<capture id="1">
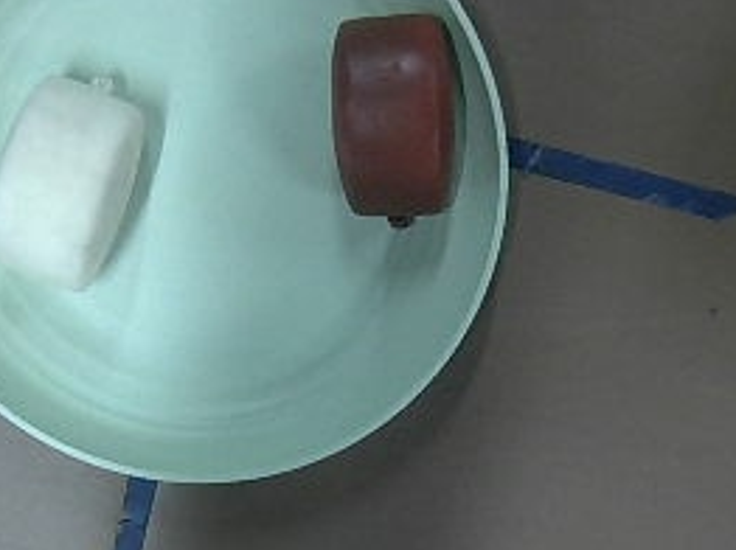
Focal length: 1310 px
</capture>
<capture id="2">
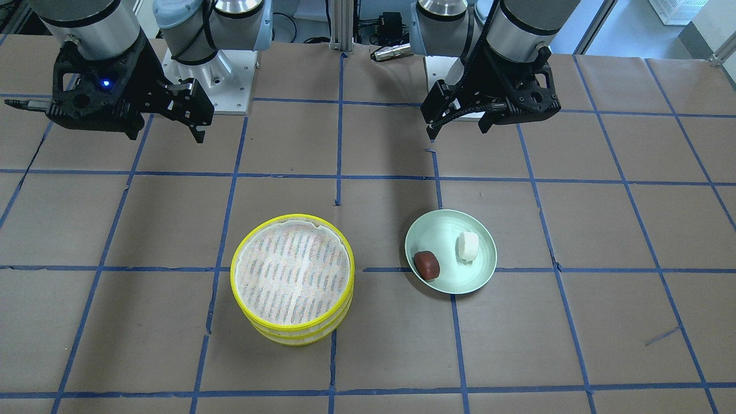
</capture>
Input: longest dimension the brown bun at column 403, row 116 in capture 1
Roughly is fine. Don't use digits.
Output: three inches
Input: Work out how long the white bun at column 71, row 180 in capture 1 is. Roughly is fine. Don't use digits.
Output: three inches
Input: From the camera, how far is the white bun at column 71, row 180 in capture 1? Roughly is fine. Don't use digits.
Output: sixteen inches
